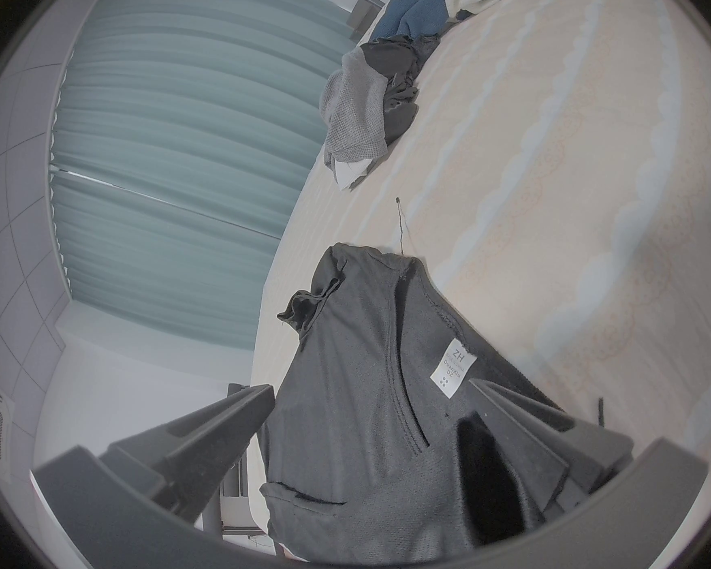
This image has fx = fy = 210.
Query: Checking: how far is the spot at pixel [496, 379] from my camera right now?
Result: Roughly 8.8 centimeters.
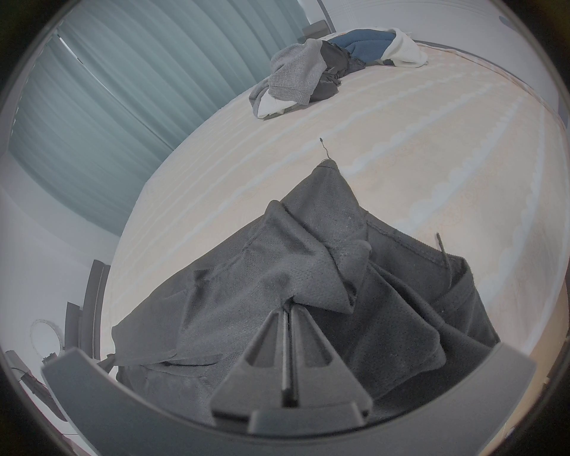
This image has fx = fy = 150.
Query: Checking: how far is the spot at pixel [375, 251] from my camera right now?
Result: Roughly 9.9 centimeters.
